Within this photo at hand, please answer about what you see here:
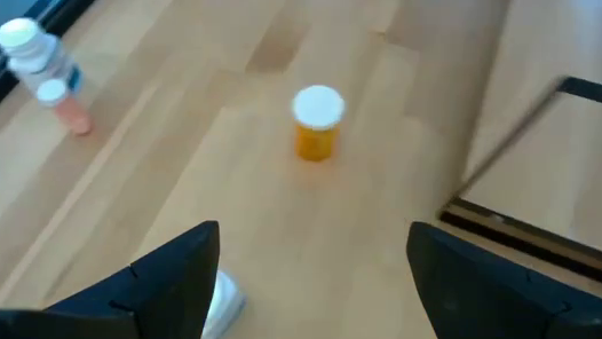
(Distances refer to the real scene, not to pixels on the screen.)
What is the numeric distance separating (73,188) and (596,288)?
1.588ft

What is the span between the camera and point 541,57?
0.391 m

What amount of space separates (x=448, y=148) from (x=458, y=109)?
54mm

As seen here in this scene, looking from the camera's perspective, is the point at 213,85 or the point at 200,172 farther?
the point at 213,85

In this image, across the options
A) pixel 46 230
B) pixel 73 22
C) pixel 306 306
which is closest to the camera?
pixel 306 306

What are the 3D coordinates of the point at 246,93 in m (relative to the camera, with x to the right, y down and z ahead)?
(-0.062, -0.086, 0.418)

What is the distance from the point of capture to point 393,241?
339mm

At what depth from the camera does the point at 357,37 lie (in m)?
0.465

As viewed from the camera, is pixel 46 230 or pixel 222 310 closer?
pixel 222 310

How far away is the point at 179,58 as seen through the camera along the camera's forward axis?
44.1cm

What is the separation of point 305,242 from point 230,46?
262mm

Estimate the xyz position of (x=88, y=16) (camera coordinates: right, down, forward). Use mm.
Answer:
(-279, -201, 473)

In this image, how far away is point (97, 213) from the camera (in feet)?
1.123

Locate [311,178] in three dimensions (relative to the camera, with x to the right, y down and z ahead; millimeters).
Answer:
(10, 9, 368)

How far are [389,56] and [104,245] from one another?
1.217 ft

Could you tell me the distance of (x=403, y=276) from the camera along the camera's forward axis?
324 millimetres

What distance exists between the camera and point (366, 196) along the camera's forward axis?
0.360m

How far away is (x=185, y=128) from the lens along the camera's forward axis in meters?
0.392

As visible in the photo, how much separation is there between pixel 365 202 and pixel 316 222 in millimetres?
52

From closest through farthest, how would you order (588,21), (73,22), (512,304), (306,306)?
1. (512,304)
2. (306,306)
3. (588,21)
4. (73,22)

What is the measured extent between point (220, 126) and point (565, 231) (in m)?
0.324

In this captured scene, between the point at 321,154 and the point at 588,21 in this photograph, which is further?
the point at 588,21

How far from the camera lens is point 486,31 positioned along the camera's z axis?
47.4 cm
